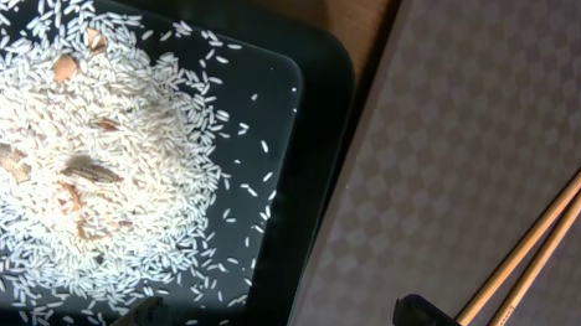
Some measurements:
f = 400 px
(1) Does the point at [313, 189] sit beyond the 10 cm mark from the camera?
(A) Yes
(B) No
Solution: A
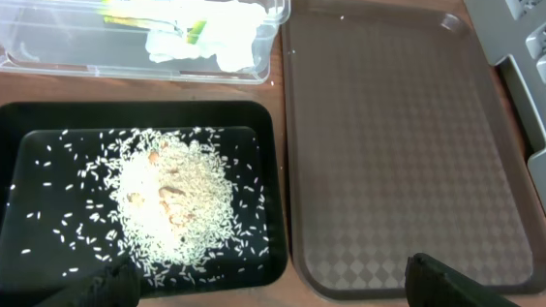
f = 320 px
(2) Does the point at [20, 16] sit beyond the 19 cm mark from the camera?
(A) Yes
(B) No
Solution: A
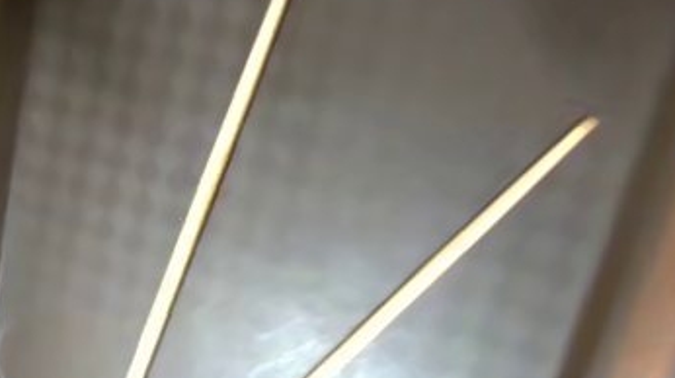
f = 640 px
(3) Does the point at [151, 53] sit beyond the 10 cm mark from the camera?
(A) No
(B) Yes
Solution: B
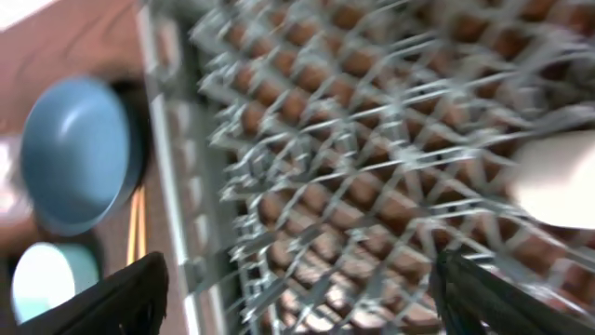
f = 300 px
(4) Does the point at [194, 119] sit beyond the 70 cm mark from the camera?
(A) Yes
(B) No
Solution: B
